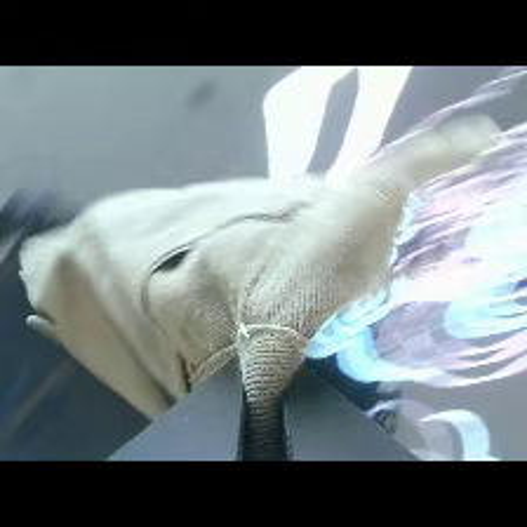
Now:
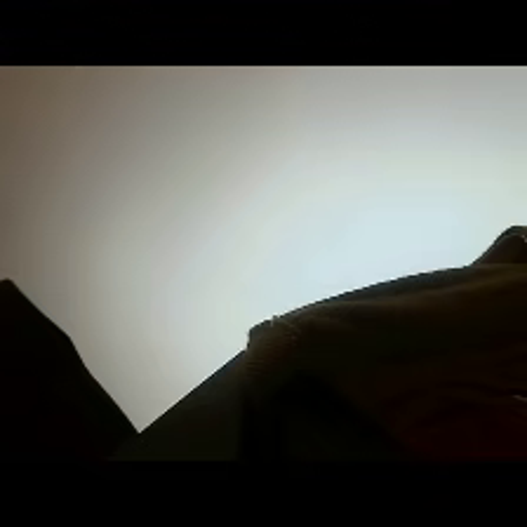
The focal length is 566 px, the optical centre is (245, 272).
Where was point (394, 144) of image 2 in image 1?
[328, 92]
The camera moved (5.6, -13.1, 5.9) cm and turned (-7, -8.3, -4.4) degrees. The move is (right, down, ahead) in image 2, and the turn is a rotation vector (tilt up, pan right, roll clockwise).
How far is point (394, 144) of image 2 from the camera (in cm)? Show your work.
In image 1: (328, 92)
Lens distortion: small
With the camera's turn undone = (328, 92) rotated by (7, 8.3, 4.4) degrees = (438, 15)
Disparity in y = 15 − 144 = -129 px
Pixels from centre = 15 − 272 = -257 px
Depth = (focal length × move down − pixels from centre × move ahead) ÷ disparity = (566 × (-13.1) − (-257) × 5.9) ÷ (-129) = (-7414.6 − (-1516.3)) ÷ (-129) = -5898.3 ÷ (-129) = 45.7 cm
